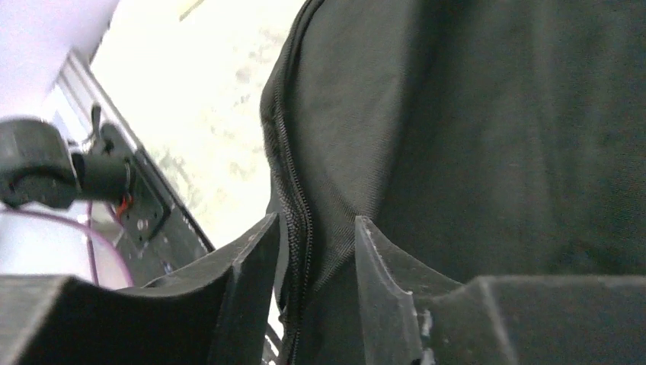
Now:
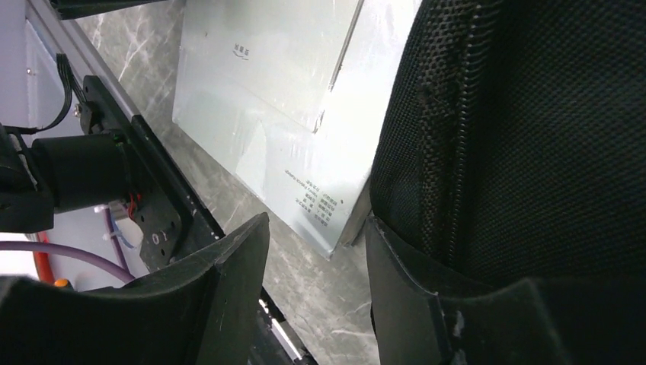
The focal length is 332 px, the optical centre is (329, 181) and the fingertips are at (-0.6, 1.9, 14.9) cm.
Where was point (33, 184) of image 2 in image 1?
[74, 176]
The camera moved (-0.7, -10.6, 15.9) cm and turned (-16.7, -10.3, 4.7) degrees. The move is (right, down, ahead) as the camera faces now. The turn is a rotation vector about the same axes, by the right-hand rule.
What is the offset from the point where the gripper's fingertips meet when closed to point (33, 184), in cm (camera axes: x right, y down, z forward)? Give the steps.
Same point in image 1: (74, 176)
Lens distortion: small
Without the rotation = (74, 176) rotated by (16.7, 10.3, -4.7) degrees = (148, 100)
Parallax in x = 148 - 33 = 115 px
Pixels from centre = 148 - 329 = -181 px
Depth = (focal length * move right - pixels from centre * move ahead) / parallax = (332 * (-0.7) - (-181) * 15.9) / 115 = (-232.4 - (-2877.9)) / 115 = 2645.5 / 115 = 23.0 cm
Right of the camera ~ -20.8 cm
Down from the camera ~ 0.2 cm
From the fingertips = (right, down, depth) - fingertips = (-20.8, 0.2, 23.0) - (-0.6, 1.9, 14.9) = (-20.2, -1.7, 8.1) cm
Would the fingertips close on that exact spot? no
